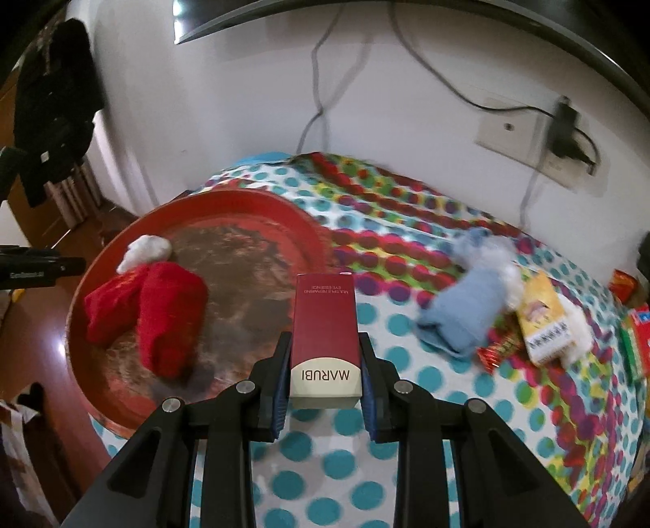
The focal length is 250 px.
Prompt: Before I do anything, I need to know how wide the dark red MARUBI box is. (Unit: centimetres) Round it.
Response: I'd estimate 3 centimetres.

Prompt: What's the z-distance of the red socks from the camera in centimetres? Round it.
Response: I'd say 17 centimetres.

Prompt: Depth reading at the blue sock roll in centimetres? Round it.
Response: Roughly 19 centimetres from the viewpoint.

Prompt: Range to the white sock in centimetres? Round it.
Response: It's about 25 centimetres away.

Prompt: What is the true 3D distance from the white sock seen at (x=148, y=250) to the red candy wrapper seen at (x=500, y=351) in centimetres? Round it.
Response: roughly 39 centimetres

